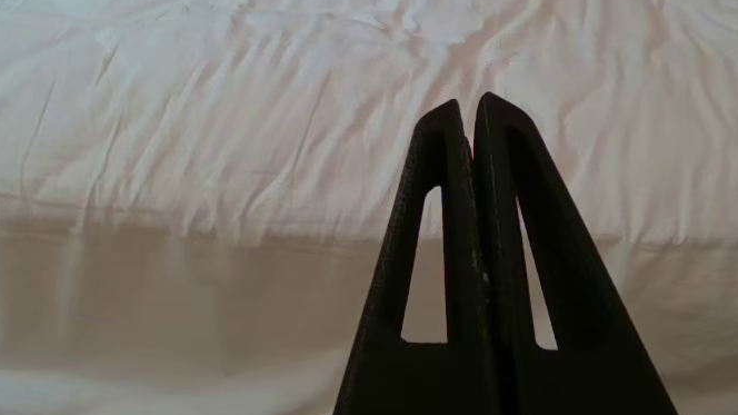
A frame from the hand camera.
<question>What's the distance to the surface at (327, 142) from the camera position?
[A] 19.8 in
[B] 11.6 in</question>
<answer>A</answer>
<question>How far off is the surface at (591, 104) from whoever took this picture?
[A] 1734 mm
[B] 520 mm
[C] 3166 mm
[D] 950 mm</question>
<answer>B</answer>
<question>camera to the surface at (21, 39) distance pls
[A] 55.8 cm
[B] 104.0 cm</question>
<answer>A</answer>
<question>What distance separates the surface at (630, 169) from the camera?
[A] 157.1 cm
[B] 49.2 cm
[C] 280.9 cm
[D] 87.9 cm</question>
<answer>B</answer>
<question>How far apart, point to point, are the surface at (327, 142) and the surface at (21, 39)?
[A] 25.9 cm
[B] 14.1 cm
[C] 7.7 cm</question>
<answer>A</answer>
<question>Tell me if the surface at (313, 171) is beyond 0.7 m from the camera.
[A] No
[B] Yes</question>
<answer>A</answer>
